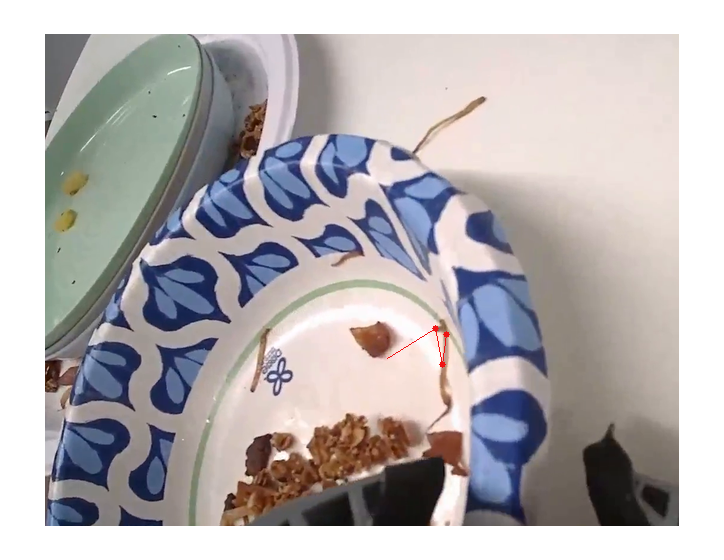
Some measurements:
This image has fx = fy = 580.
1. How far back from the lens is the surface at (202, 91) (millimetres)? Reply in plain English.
The surface at (202, 91) lies at roughly 270 millimetres from the camera.
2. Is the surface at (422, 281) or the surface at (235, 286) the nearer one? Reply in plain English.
Comparing the surface at (422, 281) with the surface at (235, 286), the nearer to the camera is the surface at (422, 281).
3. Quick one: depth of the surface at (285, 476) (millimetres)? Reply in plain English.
The camera depth at the surface at (285, 476) is 178 millimetres.
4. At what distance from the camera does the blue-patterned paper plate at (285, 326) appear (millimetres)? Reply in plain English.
Measured from the camera, the blue-patterned paper plate at (285, 326) is 209 millimetres away.
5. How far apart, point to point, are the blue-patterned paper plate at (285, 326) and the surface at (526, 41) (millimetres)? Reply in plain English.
The straight-line distance between the blue-patterned paper plate at (285, 326) and the surface at (526, 41) is 130 millimetres.
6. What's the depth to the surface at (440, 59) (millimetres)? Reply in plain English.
Looking through the camera, the surface at (440, 59) is about 223 millimetres away.
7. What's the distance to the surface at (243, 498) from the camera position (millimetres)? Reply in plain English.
Measured from the camera, the surface at (243, 498) is 188 millimetres away.
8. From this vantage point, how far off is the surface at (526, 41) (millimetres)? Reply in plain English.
In camera coordinates, the surface at (526, 41) has a depth of 196 millimetres.
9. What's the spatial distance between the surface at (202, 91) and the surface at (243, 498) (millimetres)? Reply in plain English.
The actual distance between the surface at (202, 91) and the surface at (243, 498) is close to 175 millimetres.
